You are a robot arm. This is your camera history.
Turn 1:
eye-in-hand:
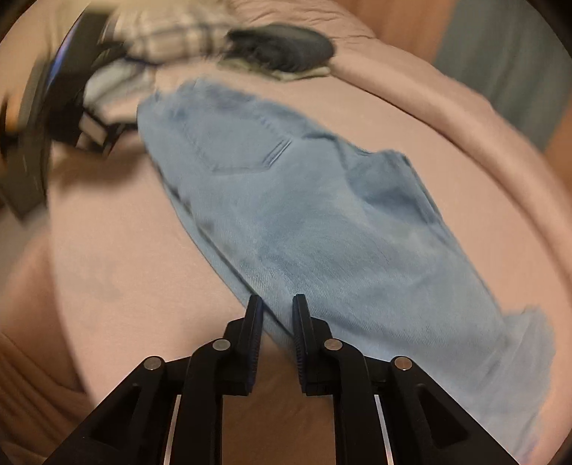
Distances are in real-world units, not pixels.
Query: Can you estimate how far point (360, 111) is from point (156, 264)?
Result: about 15.6 inches
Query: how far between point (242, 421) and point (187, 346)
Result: about 2.5 inches
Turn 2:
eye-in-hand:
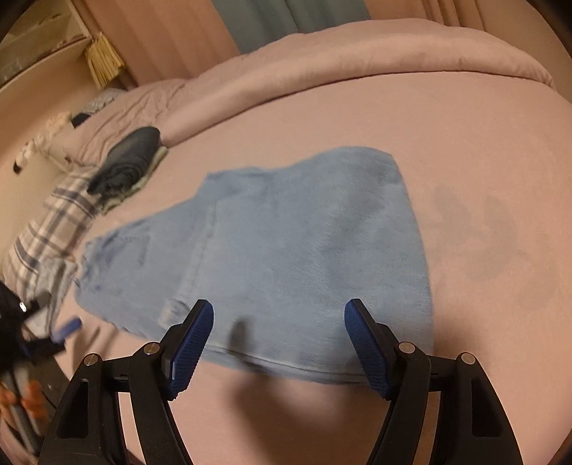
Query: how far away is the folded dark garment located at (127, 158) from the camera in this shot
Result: about 17.5 inches
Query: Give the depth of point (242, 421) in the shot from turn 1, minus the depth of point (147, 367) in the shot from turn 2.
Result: 2.0 inches
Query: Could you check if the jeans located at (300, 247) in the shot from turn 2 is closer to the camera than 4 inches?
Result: no
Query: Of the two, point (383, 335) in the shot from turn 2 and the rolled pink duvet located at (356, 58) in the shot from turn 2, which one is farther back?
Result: the rolled pink duvet located at (356, 58) in the shot from turn 2
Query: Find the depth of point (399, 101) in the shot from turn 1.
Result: about 15.4 inches
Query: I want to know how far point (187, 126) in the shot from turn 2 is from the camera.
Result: about 20.6 inches
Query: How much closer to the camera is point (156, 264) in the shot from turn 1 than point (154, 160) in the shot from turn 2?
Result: 13.4 inches
